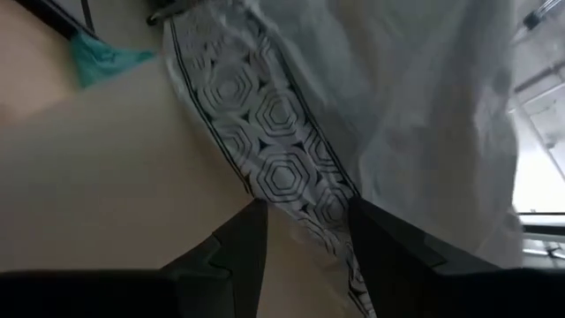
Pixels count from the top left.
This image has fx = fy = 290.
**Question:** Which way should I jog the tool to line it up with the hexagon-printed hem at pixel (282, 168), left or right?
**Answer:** left

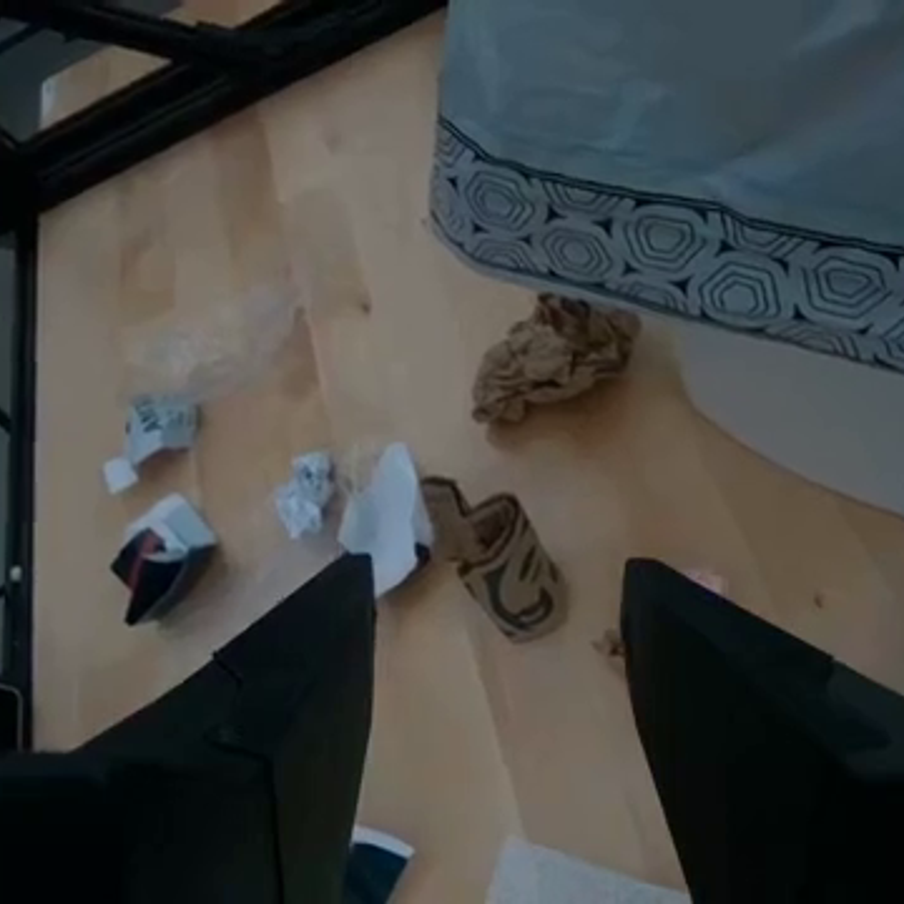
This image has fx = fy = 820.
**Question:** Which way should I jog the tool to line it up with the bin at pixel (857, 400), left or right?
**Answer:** right

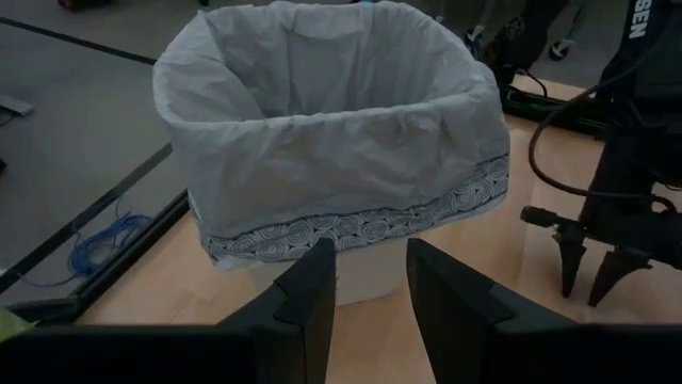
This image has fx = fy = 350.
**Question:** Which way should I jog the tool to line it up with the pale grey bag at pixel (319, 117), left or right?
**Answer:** left

